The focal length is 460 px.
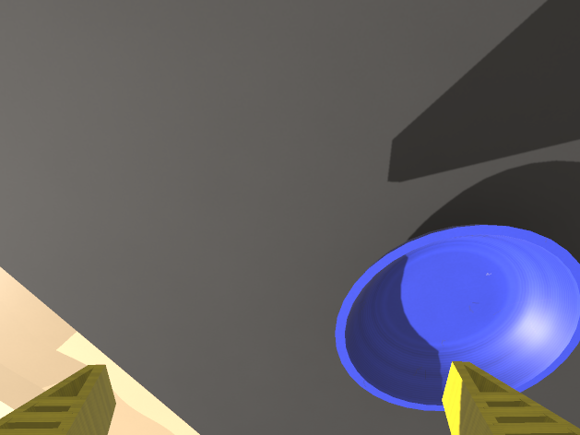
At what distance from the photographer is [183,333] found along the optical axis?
0.556 feet

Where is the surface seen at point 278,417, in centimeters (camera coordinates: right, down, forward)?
(-0.5, 8.4, 19.4)

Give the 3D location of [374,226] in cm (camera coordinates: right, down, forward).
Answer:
(2.7, 0.3, 14.5)

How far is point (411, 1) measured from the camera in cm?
11.2

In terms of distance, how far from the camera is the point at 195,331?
169 millimetres

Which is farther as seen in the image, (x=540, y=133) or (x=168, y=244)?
(x=168, y=244)

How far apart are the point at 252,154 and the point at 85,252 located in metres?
0.066

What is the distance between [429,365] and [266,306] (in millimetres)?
62

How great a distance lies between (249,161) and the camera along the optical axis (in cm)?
13.4

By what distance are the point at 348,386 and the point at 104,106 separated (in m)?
0.135

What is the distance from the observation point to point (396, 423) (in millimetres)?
196

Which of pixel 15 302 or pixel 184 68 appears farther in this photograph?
pixel 15 302

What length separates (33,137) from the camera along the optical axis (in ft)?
0.430

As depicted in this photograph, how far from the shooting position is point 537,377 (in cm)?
15.4

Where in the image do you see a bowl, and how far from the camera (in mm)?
(461, 312), 158 mm

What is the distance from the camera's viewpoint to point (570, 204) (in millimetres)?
141

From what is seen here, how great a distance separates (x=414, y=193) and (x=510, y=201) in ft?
0.097

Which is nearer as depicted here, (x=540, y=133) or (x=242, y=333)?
(x=540, y=133)
